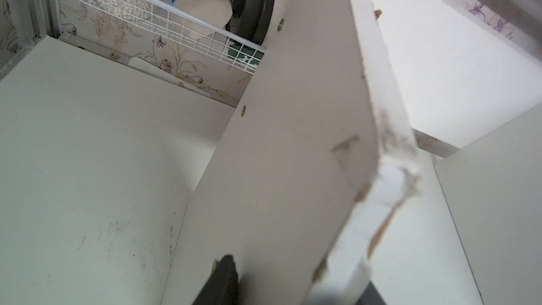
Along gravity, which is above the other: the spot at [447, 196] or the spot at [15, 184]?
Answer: It's the spot at [447, 196].
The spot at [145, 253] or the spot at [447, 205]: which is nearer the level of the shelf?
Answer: The spot at [145, 253] is lower.
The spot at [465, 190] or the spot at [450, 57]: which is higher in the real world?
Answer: It's the spot at [450, 57].
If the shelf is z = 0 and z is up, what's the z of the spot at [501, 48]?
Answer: Its height is 35.9 centimeters.
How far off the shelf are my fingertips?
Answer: The drop is 29.8 centimeters.
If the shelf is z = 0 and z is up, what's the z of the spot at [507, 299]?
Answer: It's 26.7 centimeters up.
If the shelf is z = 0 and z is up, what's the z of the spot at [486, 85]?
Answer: It's 33.7 centimeters up.
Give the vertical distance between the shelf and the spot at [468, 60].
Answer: Its height is 34.4 centimeters.
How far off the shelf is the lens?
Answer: The camera is at 39.2 centimeters.
